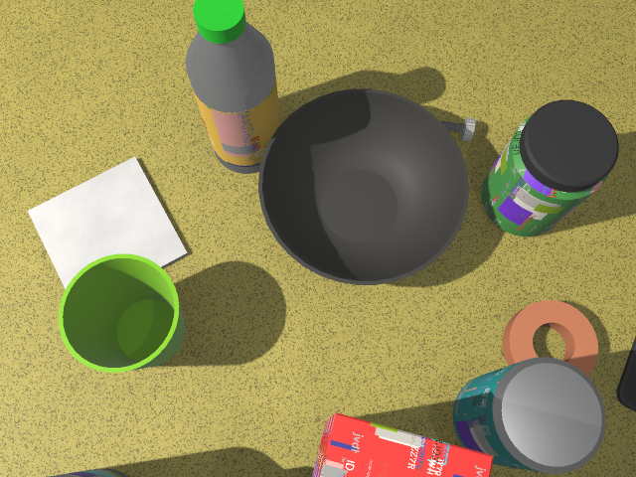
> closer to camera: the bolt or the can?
The can is nearer the lens.
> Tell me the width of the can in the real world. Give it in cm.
About 6.6 cm across.
